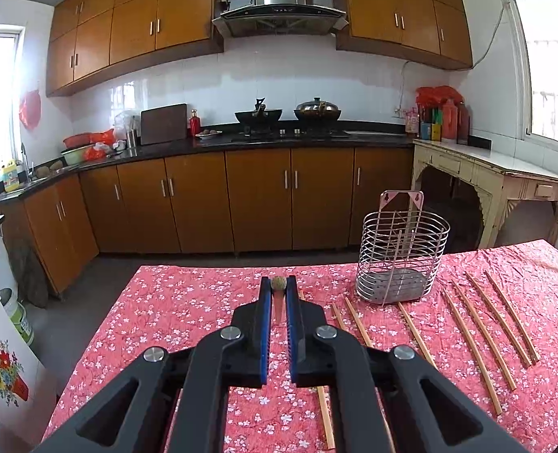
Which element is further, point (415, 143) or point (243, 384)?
point (415, 143)

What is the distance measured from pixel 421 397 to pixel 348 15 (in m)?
1.817

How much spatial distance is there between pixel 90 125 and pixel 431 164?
104.14 inches

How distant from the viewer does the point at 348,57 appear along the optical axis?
1.538 metres

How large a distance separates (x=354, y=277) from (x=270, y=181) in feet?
3.402

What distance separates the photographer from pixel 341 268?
1.490ft

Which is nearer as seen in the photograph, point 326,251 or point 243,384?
point 243,384

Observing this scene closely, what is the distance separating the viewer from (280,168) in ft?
4.452

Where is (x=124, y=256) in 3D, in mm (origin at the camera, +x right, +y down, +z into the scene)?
(-1149, 227, 1594)

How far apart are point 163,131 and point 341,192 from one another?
4.520 ft

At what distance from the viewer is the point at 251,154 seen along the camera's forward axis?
1.316 m

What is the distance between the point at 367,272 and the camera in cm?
41.5

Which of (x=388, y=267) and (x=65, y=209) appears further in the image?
(x=65, y=209)

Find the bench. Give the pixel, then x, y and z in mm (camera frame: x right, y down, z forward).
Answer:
[199,302], at (-127, 122, 374)

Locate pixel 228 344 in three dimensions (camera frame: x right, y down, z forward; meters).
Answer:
(-0.016, 0.037, 0.070)

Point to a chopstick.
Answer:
(278, 282)

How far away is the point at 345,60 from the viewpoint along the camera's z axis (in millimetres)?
1550

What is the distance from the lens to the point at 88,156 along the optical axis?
4.807 ft

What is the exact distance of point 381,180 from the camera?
4.587 ft
